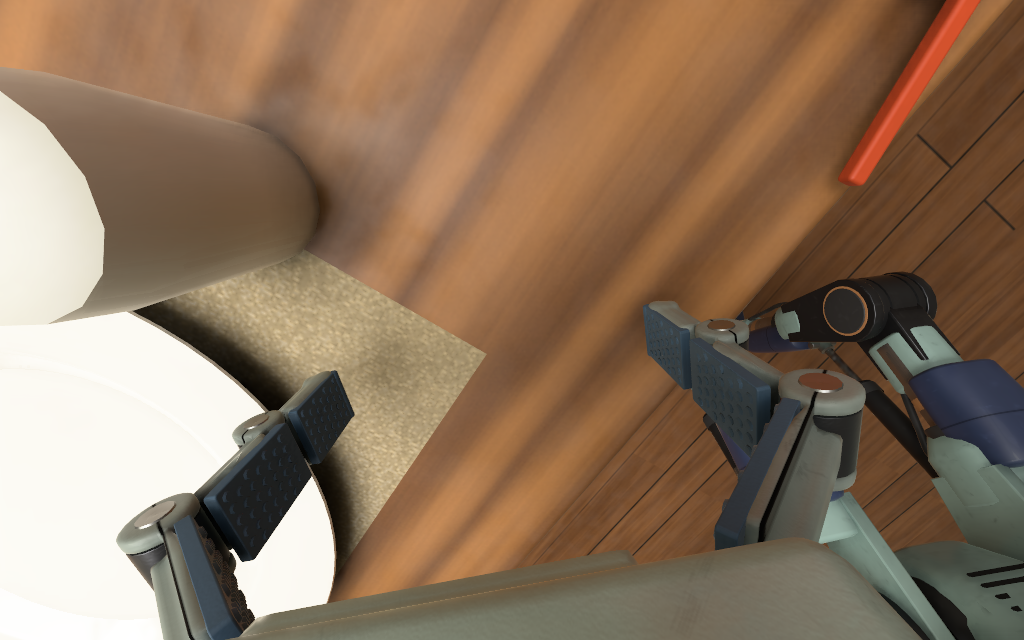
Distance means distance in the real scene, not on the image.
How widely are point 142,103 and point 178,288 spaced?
0.164 feet

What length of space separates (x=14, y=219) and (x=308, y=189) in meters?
0.094

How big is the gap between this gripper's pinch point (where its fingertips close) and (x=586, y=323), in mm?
55

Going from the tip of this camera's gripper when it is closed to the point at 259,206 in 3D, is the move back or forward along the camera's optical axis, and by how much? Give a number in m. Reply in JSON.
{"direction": "back", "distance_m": 0.041}

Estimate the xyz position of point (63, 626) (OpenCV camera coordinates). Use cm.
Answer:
(-28.8, 19.7, 23.9)

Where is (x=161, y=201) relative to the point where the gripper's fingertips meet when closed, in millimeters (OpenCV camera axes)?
(-78, -48, -77)

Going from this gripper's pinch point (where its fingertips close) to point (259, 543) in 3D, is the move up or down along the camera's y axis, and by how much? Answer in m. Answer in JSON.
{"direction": "down", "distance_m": 0.047}

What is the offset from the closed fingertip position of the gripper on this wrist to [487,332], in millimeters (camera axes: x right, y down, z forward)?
(-4, -12, 23)

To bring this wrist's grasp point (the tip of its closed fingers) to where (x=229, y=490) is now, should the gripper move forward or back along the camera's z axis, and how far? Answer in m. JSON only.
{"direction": "back", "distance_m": 0.066}

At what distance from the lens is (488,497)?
22.8 cm

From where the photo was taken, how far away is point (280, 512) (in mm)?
119

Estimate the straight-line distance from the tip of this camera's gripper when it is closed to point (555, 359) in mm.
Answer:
43

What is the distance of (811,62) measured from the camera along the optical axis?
15.7 centimetres

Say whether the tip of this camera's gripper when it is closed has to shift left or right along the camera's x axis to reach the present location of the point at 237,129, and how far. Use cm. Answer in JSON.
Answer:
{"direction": "left", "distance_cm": 9.1}

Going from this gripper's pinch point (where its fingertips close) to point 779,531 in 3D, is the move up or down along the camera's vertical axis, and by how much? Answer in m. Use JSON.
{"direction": "down", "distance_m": 0.018}

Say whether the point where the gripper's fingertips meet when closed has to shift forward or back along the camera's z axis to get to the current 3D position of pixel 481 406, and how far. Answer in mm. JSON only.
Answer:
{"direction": "forward", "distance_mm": 37}

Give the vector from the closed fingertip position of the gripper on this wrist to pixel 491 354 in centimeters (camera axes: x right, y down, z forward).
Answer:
(-0.2, -0.1, 2.7)

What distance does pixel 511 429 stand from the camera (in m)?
0.212

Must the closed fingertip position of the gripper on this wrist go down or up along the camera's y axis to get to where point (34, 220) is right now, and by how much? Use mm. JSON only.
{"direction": "up", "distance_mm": 39}

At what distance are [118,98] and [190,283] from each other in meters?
0.048
